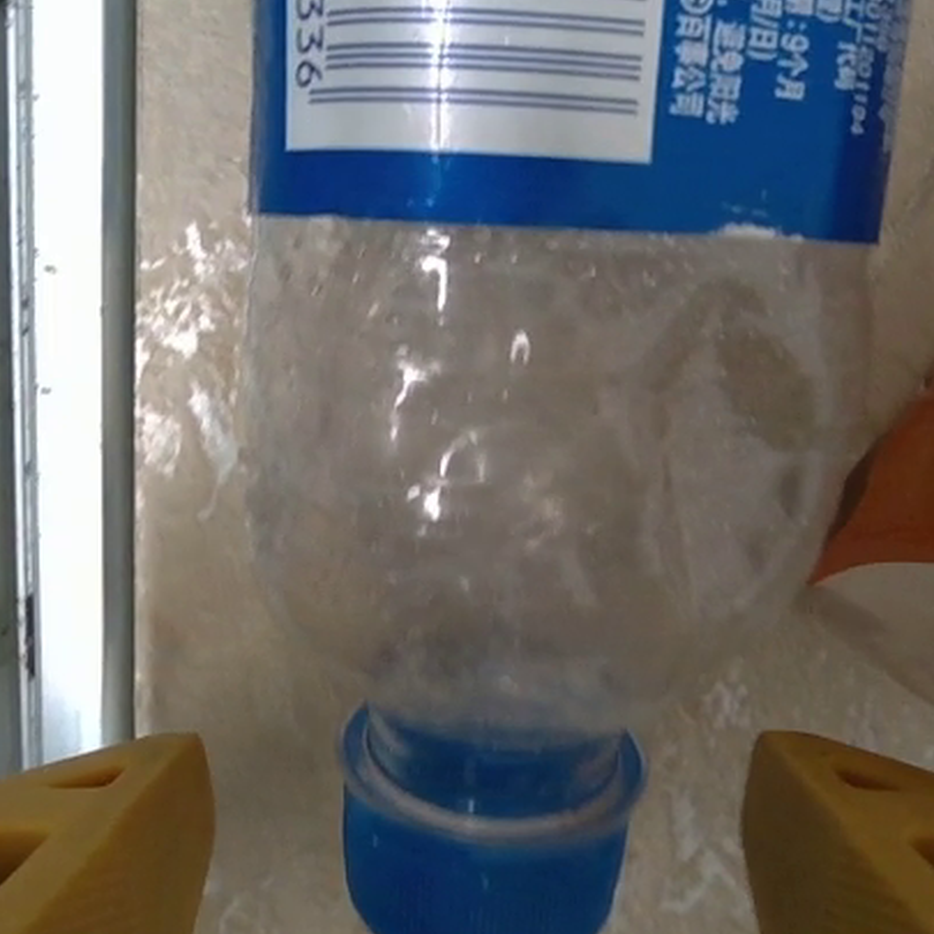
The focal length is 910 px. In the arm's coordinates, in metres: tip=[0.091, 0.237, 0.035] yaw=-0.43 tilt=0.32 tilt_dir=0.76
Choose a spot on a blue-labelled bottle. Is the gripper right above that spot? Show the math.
Blue-labelled bottle: at (577, 134)
Where the gripper would land: (478, 774)
Offset right in the image: about 0.004 m
Offset up in the image: about 0.059 m
Image right, in the arm's axes = (cos(yaw), sin(yaw)) = (cos(-0.43), sin(-0.43)) = (0.909, -0.417)
Image up, in the arm's axes = (-sin(yaw), cos(yaw)) = (0.417, 0.909)
Move = offset right * image right + offset up * image up = 0.004 * (0.909, -0.417) + 0.059 * (0.417, 0.909) = (0.028, 0.052) m
Target = tip + move = (0.091, 0.237) + (0.028, 0.052) = (0.119, 0.289) m
Length of the move = sqrt(0.028^2 + 0.052^2) = 0.059 m
Lined up (within 0.02 m)? 0.059 >= 0.02, so no
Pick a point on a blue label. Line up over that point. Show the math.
Blue label: at (644, 65)
Where the gripper would land: (478, 774)
Offset right in the image: about 0.008 m
Offset up in the image: about 0.063 m
Image right, in the arm's axes = (cos(yaw), sin(yaw)) = (cos(-0.43), sin(-0.43)) = (0.909, -0.417)
Image up, in the arm's axes = (-sin(yaw), cos(yaw)) = (0.417, 0.909)
Move = offset right * image right + offset up * image up = 0.008 * (0.909, -0.417) + 0.063 * (0.417, 0.909) = (0.034, 0.054) m
Target = tip + move = (0.091, 0.237) + (0.034, 0.054) = (0.125, 0.291) m
Length of the move = sqrt(0.034^2 + 0.054^2) = 0.064 m
Lined up before the move (within 0.02 m)? 0.064 >= 0.02, so no
